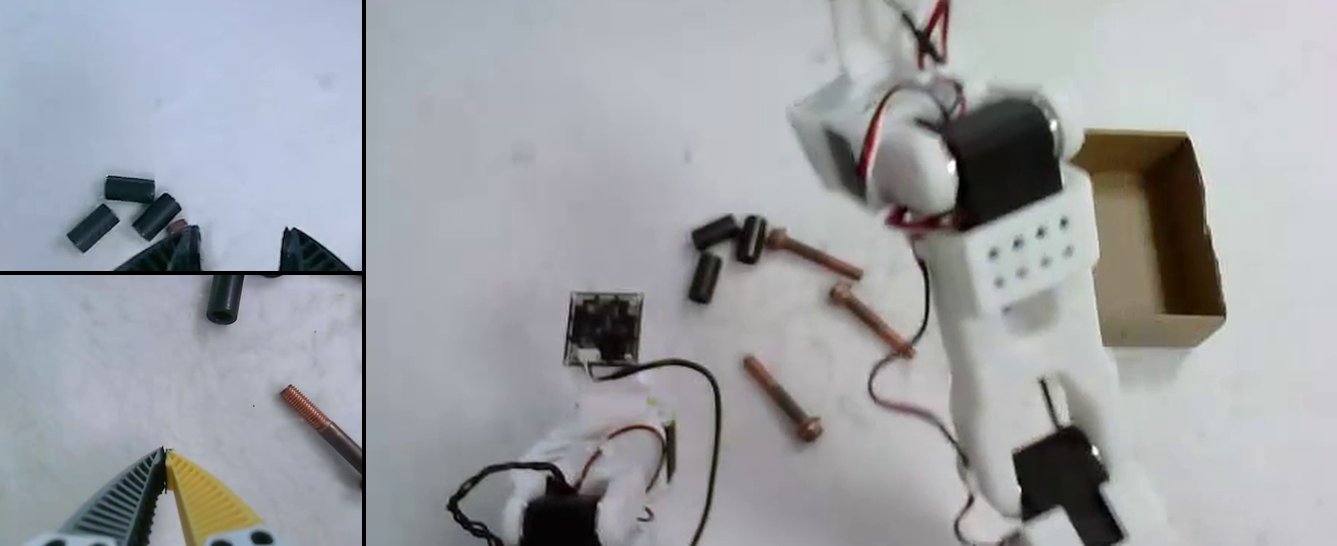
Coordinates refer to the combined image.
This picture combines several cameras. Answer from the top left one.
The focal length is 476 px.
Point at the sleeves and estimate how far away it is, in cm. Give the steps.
Pixel: (129, 189)
Edges: (104, 187), (154, 192)
Size in the image = sqrt((154 - 104)^2 + (192 - 187)^2) = 50 px
Actual size: about 3.5 cm
Depth = focal length * actual size / size in the image = 476 * 3.5 / 50 = 33.3 cm
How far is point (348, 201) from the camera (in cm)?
36.3
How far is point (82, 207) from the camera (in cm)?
34.0
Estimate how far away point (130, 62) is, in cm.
37.7
